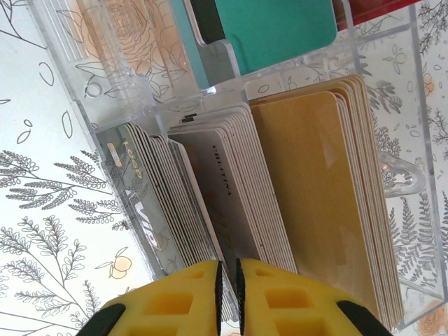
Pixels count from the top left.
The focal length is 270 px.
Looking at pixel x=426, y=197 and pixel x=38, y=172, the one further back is pixel x=426, y=197.
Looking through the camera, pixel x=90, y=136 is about 138 mm away.
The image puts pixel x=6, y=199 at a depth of 129 mm.
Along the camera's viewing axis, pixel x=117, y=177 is 146 mm out.
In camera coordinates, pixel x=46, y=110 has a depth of 130 mm.
